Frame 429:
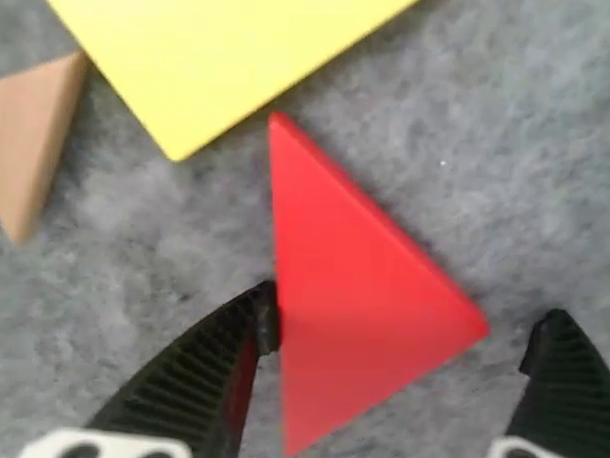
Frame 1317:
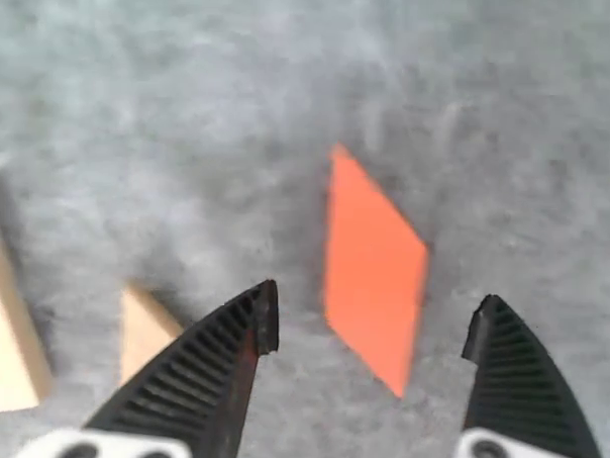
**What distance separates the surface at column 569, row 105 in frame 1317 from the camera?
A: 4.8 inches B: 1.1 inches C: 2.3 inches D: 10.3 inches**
A

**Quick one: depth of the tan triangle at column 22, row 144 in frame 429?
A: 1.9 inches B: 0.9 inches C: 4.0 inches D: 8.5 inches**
C

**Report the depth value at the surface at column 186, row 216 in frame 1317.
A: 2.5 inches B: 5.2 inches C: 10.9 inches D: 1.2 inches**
B

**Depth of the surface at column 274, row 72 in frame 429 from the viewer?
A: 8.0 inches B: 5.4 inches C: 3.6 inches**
C

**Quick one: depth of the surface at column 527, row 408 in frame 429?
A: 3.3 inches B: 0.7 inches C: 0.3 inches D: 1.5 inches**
A

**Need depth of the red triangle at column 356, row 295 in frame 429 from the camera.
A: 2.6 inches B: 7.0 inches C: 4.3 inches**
C

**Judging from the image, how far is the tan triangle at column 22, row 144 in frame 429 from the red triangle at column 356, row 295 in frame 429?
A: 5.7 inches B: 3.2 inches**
B

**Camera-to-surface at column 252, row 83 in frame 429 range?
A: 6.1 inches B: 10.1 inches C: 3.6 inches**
C

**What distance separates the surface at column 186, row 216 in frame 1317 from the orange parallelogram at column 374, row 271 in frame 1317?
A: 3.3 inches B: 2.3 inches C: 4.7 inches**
B

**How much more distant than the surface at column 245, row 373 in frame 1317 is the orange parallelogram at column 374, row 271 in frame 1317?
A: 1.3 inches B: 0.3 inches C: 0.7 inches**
A

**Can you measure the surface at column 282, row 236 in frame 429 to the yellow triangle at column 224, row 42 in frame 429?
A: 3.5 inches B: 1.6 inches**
B

